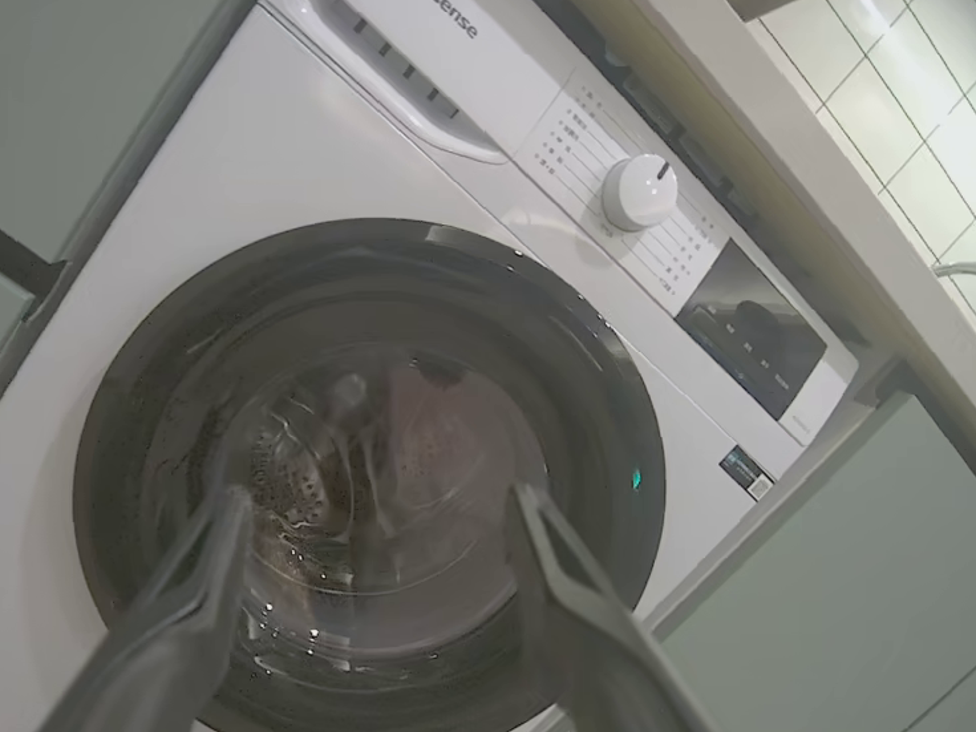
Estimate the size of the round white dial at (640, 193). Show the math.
Real size: about 6.3 cm
Opposite edges: (599, 193), (677, 193)
Apparent size = 677 - 599 = 78 px
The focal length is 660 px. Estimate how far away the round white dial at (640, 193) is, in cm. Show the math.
Depth = focal length * real size / apparent size = 660 * 6.3 / 78 = 53.3 cm
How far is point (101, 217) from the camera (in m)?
0.465
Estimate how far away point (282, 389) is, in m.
0.536
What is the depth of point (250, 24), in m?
0.433
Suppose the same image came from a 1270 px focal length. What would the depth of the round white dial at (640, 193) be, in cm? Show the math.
Depth = focal length * real size / apparent size = 1270 * 6.3 / 78 = 102.6 cm
